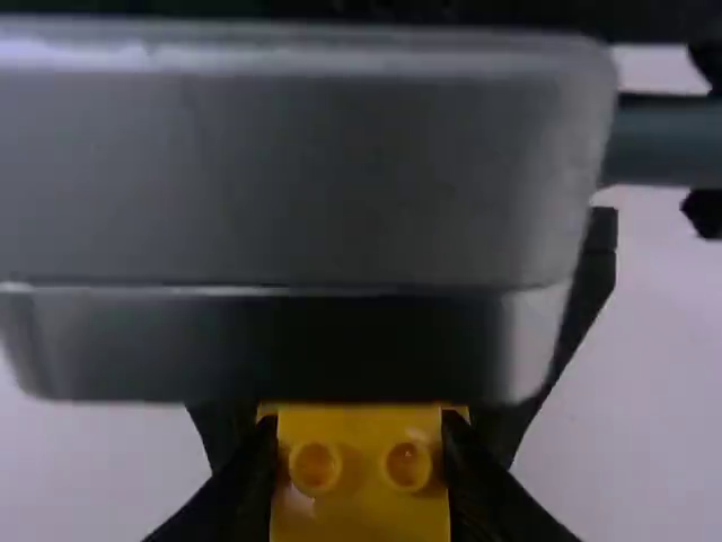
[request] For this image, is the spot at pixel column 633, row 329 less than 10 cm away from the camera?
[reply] No.
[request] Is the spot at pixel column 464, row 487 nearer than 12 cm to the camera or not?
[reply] Yes.
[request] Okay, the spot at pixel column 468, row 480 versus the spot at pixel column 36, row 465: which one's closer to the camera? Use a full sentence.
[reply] Comparing the spot at pixel column 468, row 480 and the spot at pixel column 36, row 465, the smaller distance from the camera belongs to the spot at pixel column 468, row 480.
